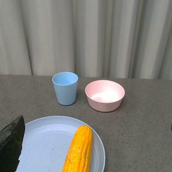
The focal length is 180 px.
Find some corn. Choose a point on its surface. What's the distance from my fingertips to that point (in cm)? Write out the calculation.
Where the fingertips would meet: at (94, 120), depth ≈ 10.0 cm
Corn: at (76, 156), depth ≈ 34.1 cm
Ahead = object depth − fingertip depth = 34.1 − 10.0 = 24.1 cm
Right of the fingertips ≈ -1.5 cm
Down from the fingertips ≈ 12.3 cm
Distance = √(ahead² + right² + down²) = √(24.1² + (-1.5)² + 12.3²) = 27.1 cm
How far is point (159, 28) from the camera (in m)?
0.605
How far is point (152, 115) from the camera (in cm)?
51.1
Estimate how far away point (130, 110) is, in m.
0.534
